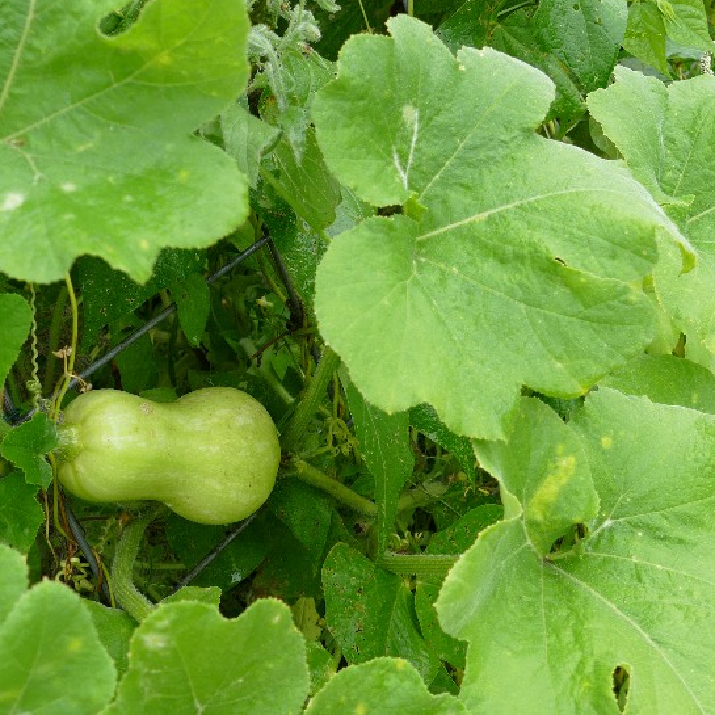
Checking: how far is the squash leaf at (4,34) from my camera right now in m? Just the number. -> 0.637
Taking 0.4m as the threshold, is the green squash fruit at (172,451) beyond it from the camera? -> Yes
So how far away from us is pixel (66,22) in this picture in m? Just the number. -> 0.632
